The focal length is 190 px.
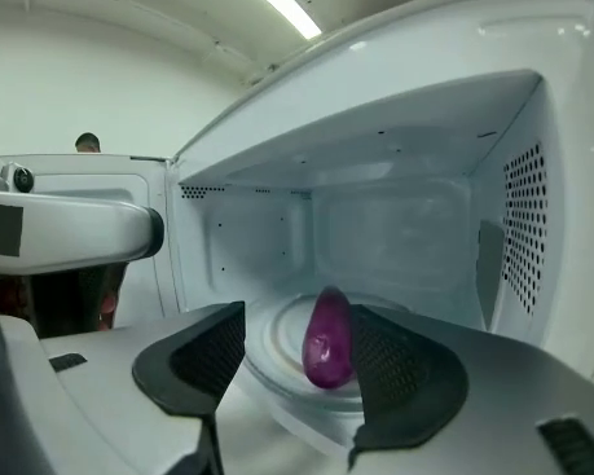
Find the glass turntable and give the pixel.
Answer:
(271, 356)

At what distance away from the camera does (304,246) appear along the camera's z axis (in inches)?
15.51

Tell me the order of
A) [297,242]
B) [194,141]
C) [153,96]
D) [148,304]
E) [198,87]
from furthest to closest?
[198,87]
[153,96]
[297,242]
[148,304]
[194,141]

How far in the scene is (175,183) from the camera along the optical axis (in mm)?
202

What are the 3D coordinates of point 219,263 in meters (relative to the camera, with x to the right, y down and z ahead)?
(-0.110, 0.038, 0.269)

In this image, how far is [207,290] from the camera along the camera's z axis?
0.853ft

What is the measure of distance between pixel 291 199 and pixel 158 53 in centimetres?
281.3

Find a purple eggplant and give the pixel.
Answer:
(330, 342)

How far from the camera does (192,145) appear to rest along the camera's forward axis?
0.526 feet

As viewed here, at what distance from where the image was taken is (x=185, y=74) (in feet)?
5.677

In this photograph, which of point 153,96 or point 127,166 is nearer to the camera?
point 127,166

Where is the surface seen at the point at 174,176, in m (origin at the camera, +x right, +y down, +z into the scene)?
(-0.145, -0.068, 0.199)

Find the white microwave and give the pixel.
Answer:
[527, 214]

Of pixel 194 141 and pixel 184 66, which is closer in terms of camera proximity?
pixel 194 141

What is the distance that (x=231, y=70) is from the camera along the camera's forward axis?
217.3 centimetres

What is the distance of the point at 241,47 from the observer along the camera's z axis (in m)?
1.762

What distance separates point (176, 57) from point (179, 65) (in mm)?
117

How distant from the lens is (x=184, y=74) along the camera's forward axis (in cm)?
171.5

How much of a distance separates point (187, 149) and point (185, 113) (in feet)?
8.285

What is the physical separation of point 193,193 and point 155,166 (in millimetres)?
55
